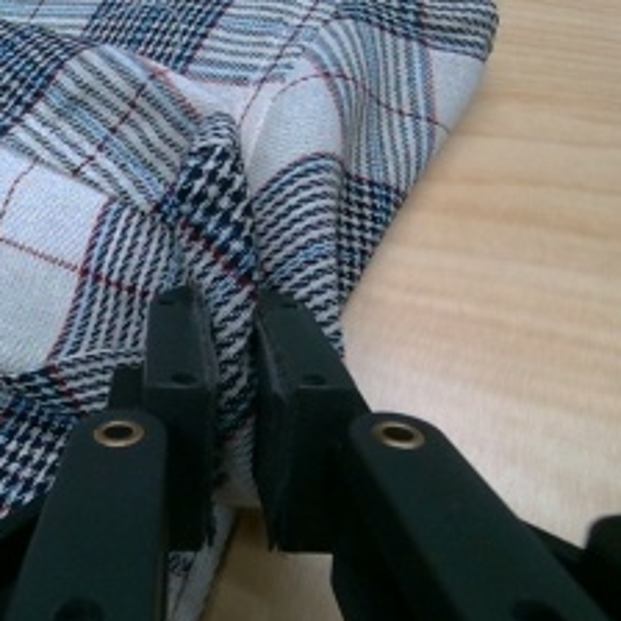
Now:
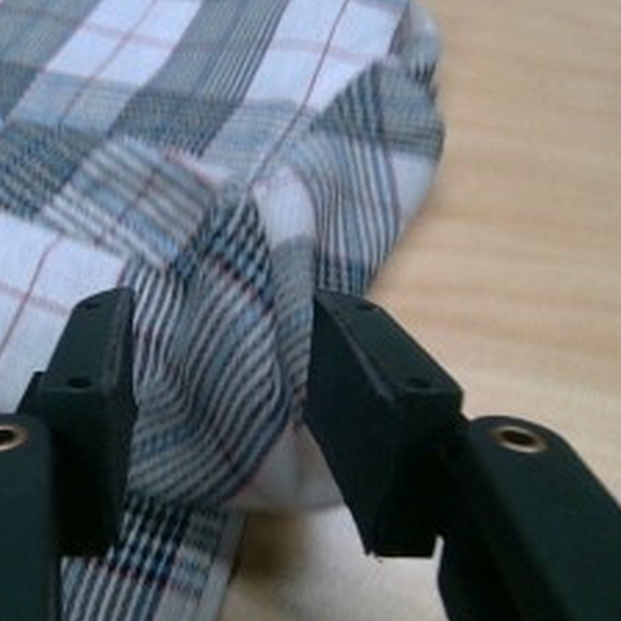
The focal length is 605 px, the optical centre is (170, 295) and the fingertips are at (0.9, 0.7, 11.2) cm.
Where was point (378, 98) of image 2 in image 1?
out of view
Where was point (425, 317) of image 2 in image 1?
[477, 211]
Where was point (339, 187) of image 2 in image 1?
[366, 88]
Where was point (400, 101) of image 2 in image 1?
out of view
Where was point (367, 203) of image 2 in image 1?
[397, 110]
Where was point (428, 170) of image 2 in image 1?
[472, 72]
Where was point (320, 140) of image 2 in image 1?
[345, 30]
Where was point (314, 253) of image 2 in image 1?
[339, 165]
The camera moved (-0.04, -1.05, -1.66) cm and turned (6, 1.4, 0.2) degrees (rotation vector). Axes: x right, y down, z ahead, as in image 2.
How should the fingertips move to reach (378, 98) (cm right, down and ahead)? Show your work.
In image 1: out of view, so can't triangulate
Depth ≈ 18.2 cm
Right of the camera = (x - centre x) * depth / focal length = (378 - 170) * 18.2 / 605 = 6.3 cm
Down from the camera = (y - centre y) * depth / focal length = (98 - 295) * 18.2 / 605 = -5.9 cm
Offset = (right, down, depth) - fingertips = (6.3, -5.9, 18.2) - (0.9, 0.7, 11.2) = (5.4, -6.6, 7.0) cm
If I closed now, would that point be between the fingertips? no
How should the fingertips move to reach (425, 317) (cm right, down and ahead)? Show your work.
In image 1: (477, 211)
Lens distortion: small
Corrected for the turn = (477, 211) rotated by (-6, -1.4, -0.2) degrees = (456, 274)
Shift in y = 274 - 317 = -43 px
Pixels from centre = 274 - 295 = -21 px
Depth = (focal length * move down - pixels from centre * move ahead) / shift = (605 * (-1.05) - (-21) * (-1.66)) / (-43) = (-635.25 - 34.86) / (-43) = -670.11 / (-43) = 15.6 cm
Right of the camera = (x - centre x) * depth / focal length = (425 - 170) * 15.6 / 605 = 6.6 cm
Down from the camera = (y - centre y) * depth / focal length = (317 - 295) * 15.6 / 605 = 0.6 cm
Offset = (right, down, depth) - fingertips = (6.6, 0.6, 15.6) - (0.9, 0.7, 11.2) = (5.7, -0.1, 4.4) cm
If I closed now, would that point be between the fingertips? no
